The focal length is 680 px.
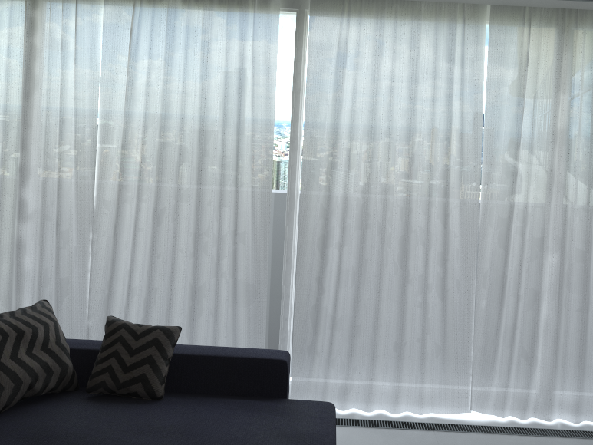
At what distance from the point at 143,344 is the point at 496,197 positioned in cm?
225

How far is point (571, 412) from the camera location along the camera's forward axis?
4.27 m

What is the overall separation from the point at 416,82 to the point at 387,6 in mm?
512

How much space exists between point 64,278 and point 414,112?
241 cm

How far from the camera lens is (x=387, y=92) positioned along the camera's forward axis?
4.11 meters

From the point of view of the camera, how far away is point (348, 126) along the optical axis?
414 centimetres

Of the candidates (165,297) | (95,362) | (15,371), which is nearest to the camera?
(15,371)

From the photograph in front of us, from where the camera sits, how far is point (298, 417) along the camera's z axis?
11.3 feet

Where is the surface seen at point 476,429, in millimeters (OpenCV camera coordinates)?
(1076, 1222, 4153)

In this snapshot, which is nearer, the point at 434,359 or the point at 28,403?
the point at 28,403

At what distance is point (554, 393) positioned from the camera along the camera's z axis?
13.9ft

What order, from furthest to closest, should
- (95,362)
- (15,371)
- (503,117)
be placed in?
(503,117) → (95,362) → (15,371)

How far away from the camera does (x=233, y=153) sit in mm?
4268

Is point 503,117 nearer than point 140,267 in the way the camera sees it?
Yes

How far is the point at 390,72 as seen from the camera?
408cm

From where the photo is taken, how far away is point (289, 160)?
432 centimetres

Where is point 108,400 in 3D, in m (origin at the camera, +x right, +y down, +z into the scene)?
(-0.93, 0.87, 3.56)

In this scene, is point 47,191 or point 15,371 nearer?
point 15,371

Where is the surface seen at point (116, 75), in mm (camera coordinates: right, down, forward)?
(-1129, -919, 4229)

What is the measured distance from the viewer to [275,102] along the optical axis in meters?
4.20

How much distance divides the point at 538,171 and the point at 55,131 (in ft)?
9.97

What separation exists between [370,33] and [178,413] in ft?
7.91

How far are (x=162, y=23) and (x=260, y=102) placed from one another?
797mm
